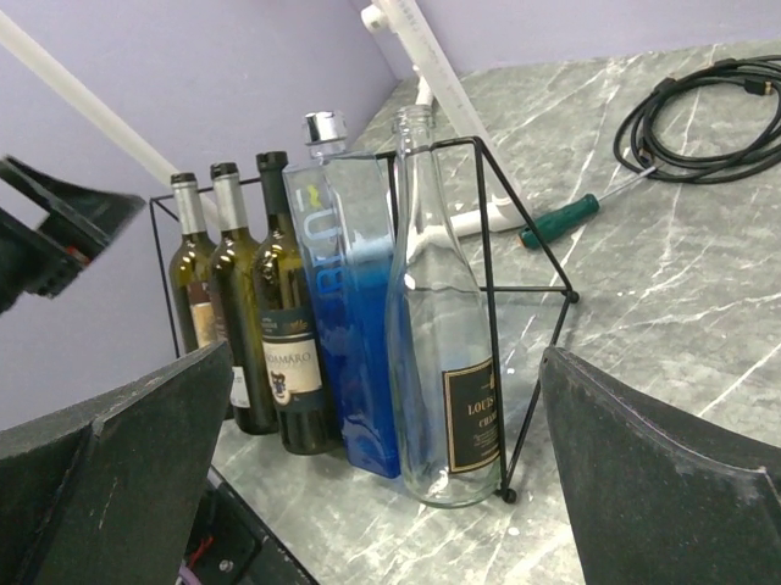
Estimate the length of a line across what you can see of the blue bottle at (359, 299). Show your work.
Actual size: about 30.9 cm
Edges: (320, 112), (397, 475)
Size in pixels = sqrt((397 - 320)^2 + (475 - 112)^2) = 371 px
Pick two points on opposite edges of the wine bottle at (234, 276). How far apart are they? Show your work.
Actual size: about 29.2 cm
Edges: (222, 162), (252, 434)
Size in pixels = sqrt((252 - 222)^2 + (434 - 162)^2) = 274 px
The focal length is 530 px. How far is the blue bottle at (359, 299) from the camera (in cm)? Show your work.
Distance = focal length * actual size / size in pixels = 530 * 30.9 / 371 = 44.1 cm
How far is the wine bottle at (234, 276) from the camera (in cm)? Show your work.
Distance = focal length * actual size / size in pixels = 530 * 29.2 / 274 = 56.5 cm
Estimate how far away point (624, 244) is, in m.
0.51
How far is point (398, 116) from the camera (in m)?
0.38
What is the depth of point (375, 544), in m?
0.47
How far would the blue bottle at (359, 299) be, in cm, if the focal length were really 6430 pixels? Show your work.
Distance = focal length * actual size / size in pixels = 6430 * 30.9 / 371 = 535.5 cm
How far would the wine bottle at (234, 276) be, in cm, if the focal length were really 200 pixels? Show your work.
Distance = focal length * actual size / size in pixels = 200 * 29.2 / 274 = 21.3 cm
